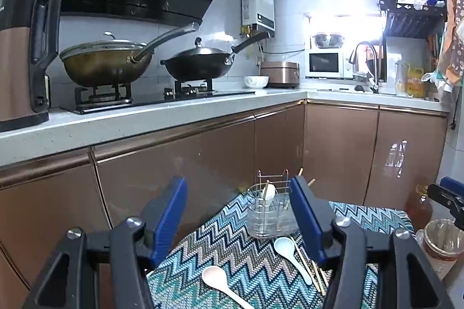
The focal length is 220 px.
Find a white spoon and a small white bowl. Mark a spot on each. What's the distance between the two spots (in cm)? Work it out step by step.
White spoon: at (213, 275), depth ≈ 36.0 cm
Small white bowl: at (252, 82), depth ≈ 151.0 cm
Offset across the image ≈ 62.0 cm
Depth offset = 151.0 - 36.0 = 115.0 cm
Straight-line distance = √(offset across the image² + depth offset²) = √(62.0² + 115.0²) = 130.6 cm
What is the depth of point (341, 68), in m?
1.55
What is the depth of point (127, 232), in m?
0.07
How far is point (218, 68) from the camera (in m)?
0.87
